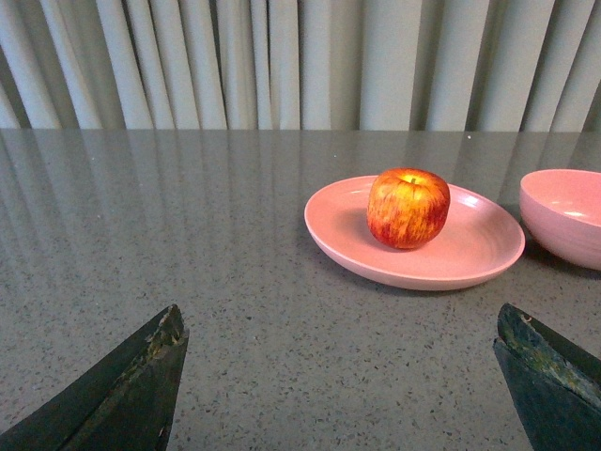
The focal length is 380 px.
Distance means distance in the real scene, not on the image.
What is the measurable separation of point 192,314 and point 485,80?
0.696m

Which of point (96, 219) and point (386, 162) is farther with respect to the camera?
point (386, 162)

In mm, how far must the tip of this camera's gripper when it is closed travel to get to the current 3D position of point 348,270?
217

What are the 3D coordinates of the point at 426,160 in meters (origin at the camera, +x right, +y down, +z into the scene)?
(0.196, -0.110, 0.579)

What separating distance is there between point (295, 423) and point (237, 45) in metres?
0.615

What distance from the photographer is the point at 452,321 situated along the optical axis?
0.263m

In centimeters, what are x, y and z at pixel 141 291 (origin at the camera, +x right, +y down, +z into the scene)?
(-12.4, 4.7, 29.1)

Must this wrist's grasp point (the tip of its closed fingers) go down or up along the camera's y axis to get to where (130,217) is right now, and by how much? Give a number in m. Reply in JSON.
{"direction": "up", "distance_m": 0.036}

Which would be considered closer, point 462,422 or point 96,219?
point 462,422

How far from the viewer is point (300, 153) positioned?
0.602m

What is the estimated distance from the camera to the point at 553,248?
0.310 m

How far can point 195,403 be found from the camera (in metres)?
0.206

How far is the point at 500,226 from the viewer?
347 millimetres

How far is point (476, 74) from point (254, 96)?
1.355 feet

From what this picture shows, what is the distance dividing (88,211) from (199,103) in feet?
1.185

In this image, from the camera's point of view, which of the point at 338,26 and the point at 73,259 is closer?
the point at 73,259

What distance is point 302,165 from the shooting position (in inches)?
21.62

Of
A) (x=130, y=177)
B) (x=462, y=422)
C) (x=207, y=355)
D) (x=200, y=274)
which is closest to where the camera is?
(x=462, y=422)

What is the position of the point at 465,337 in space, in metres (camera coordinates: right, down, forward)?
(0.110, 0.071, 0.249)

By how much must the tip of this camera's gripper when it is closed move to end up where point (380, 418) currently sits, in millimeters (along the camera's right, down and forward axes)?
(34, 78, 96)

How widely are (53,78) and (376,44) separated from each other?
0.590 meters

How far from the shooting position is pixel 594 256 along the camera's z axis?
28.5 centimetres

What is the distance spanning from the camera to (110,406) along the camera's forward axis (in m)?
0.067

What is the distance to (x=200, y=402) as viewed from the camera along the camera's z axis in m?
0.206

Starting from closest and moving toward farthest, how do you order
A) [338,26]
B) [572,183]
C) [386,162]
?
[572,183]
[386,162]
[338,26]

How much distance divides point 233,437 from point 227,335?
72 millimetres

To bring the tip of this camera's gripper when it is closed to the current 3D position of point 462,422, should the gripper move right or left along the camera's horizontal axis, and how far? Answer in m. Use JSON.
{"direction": "right", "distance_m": 0.077}
